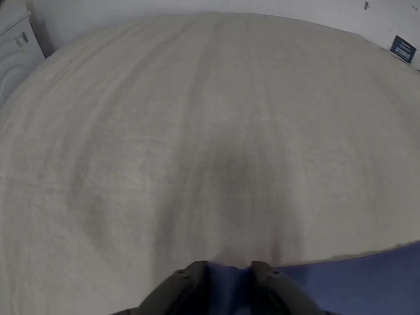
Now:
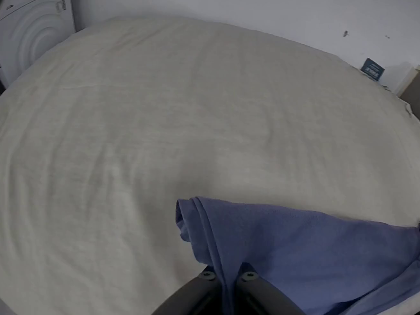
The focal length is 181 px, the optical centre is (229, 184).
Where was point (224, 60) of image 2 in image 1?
[164, 72]
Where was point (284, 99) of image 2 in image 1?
[287, 149]
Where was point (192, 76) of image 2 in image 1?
[91, 134]
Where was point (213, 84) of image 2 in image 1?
[116, 150]
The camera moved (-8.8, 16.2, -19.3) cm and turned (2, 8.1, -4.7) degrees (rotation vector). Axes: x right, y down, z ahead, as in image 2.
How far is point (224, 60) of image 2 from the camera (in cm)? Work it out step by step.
Same point in image 1: (164, 72)
Lens distortion: too large to triangulate
Depth ≈ 38.7 cm
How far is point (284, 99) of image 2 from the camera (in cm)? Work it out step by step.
Same point in image 1: (287, 149)
Lens distortion: too large to triangulate
Depth ≈ 35.0 cm
